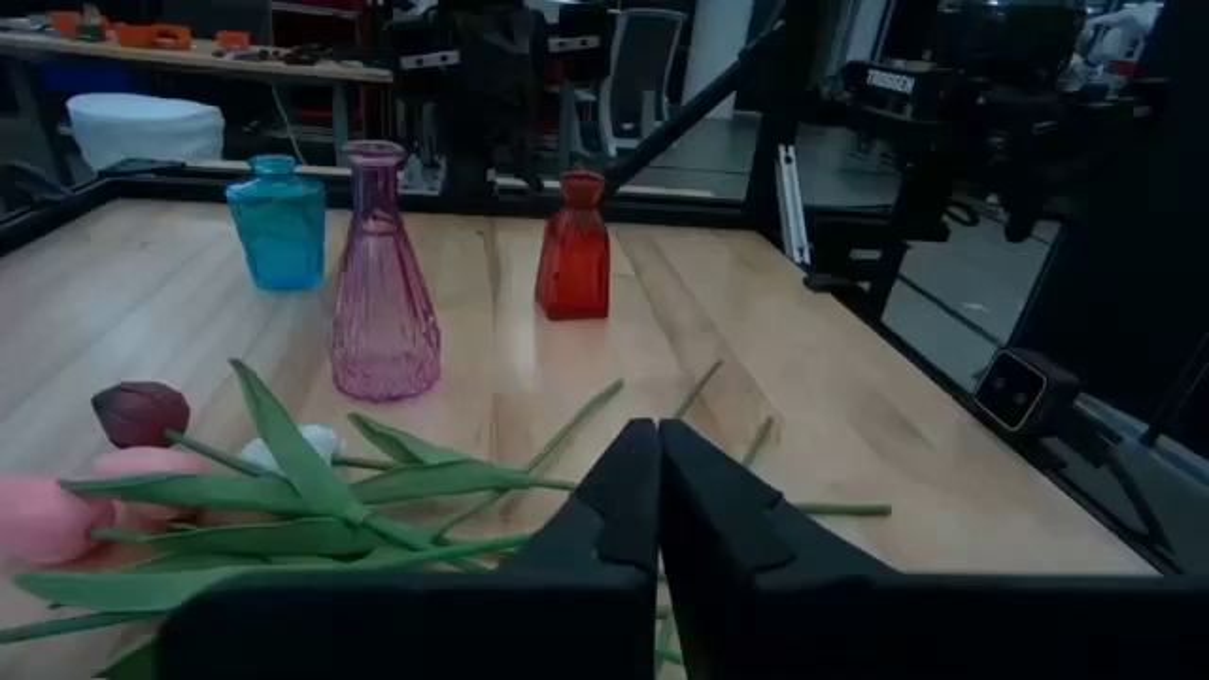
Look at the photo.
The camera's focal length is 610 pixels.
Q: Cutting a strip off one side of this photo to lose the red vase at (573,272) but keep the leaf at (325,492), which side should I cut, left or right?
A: Right
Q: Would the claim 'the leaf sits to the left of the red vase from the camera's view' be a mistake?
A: No
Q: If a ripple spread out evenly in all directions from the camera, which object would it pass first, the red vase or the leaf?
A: The leaf
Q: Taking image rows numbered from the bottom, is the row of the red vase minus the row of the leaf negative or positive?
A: Positive
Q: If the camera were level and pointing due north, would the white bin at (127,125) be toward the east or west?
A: West
